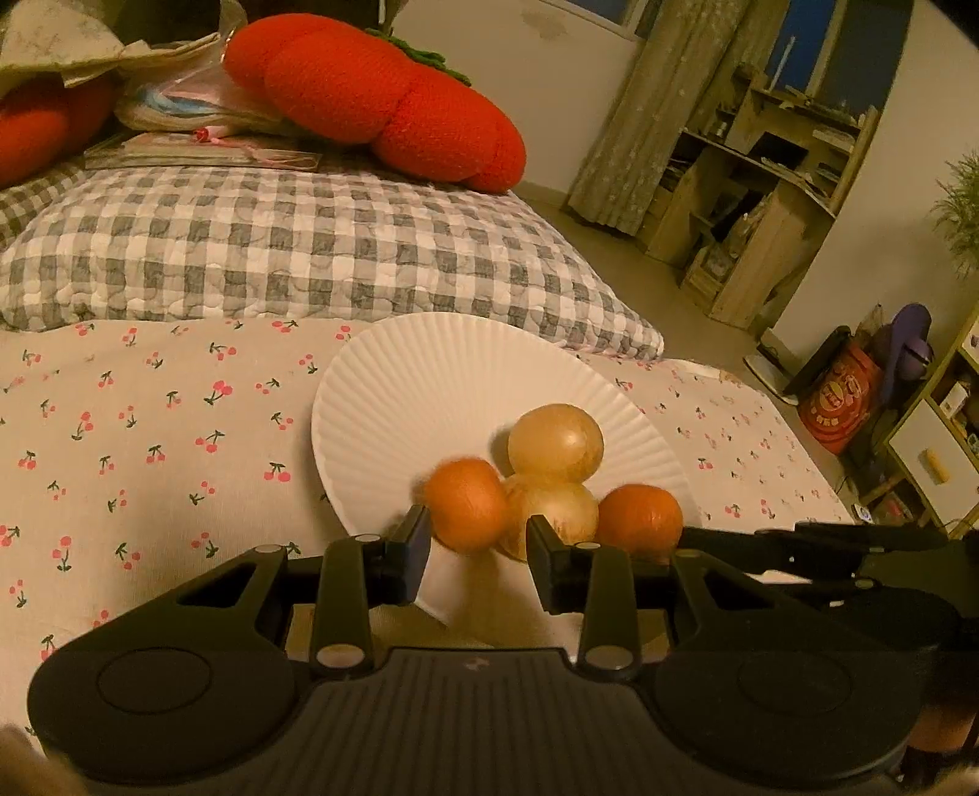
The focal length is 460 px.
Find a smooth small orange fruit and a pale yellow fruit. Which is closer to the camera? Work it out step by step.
Smooth small orange fruit: at (470, 482), depth ≈ 17.6 cm
Pale yellow fruit: at (555, 440), depth ≈ 22.6 cm
Comparison: 17.6 < 22.6
Answer: smooth small orange fruit
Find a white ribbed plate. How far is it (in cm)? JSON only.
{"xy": [420, 390], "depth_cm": 24.7}
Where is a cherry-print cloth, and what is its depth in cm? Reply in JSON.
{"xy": [158, 449], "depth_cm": 19.7}
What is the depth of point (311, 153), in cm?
35.5
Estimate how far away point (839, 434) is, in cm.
119.6
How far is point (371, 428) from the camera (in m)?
0.21
